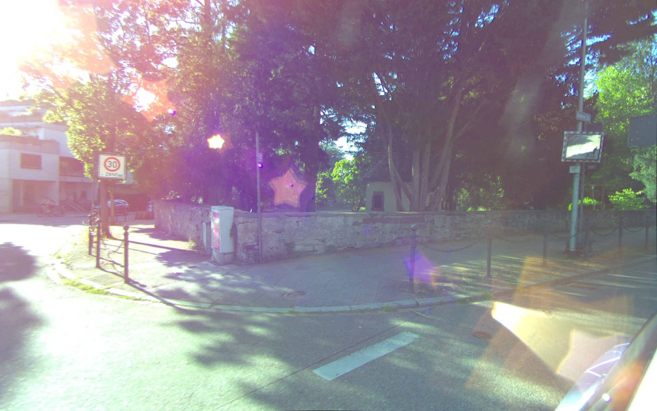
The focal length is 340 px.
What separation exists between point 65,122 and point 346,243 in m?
11.7

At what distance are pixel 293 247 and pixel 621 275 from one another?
6823mm

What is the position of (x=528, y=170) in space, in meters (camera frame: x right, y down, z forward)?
(9.53, -1.38, 15.83)

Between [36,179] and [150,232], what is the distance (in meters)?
28.5

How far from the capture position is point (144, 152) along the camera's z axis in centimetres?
1477

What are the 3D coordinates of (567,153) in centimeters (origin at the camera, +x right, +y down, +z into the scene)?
(610, -115, 850)

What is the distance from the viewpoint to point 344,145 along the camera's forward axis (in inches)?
530

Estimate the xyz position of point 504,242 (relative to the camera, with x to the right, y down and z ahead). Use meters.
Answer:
(5.52, 1.21, 10.41)

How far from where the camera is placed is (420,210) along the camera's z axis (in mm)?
10366

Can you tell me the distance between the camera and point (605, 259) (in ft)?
26.9

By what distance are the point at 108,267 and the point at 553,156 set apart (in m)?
18.8

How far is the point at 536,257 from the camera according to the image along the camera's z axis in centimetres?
828

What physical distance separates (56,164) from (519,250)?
43.9m

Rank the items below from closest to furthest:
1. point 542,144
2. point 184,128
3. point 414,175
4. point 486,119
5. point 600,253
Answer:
1. point 600,253
2. point 414,175
3. point 486,119
4. point 184,128
5. point 542,144

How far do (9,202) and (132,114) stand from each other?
31.3 meters

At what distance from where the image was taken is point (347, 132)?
14198 mm

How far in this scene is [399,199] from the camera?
42.4 feet

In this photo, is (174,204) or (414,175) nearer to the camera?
(414,175)

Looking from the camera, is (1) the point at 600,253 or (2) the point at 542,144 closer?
(1) the point at 600,253

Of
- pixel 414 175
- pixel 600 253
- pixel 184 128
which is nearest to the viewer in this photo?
pixel 600 253

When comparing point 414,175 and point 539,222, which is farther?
point 539,222

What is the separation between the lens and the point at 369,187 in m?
17.4

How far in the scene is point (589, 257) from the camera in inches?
332
